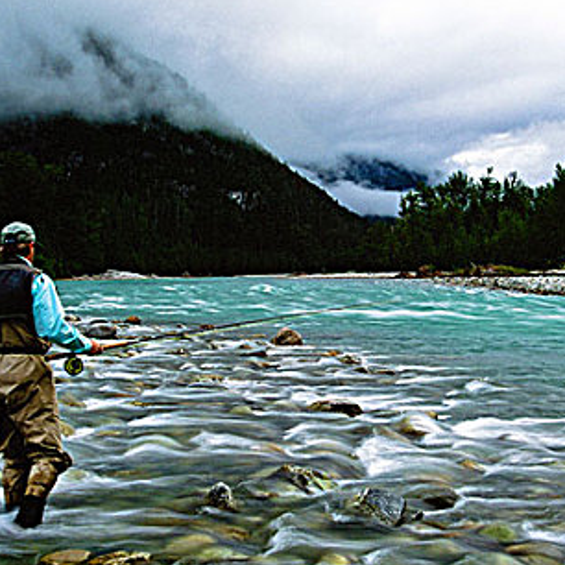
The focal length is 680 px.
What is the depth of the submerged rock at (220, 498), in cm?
565.0
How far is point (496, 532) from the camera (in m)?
5.07
